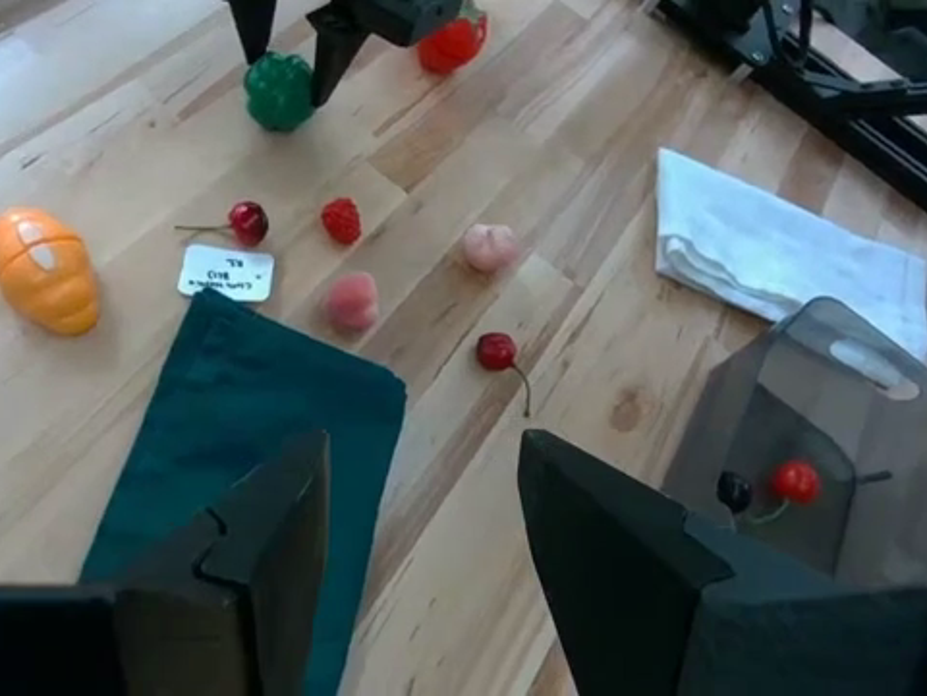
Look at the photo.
**Sweeping your gaze down the frame from its upper edge, which would you notice first, the toy or the small white tag @ (230,275)?**
the toy

**To slide the small white tag @ (230,275) away from the centre of the photo, which side of it should I push, left or right?**
right

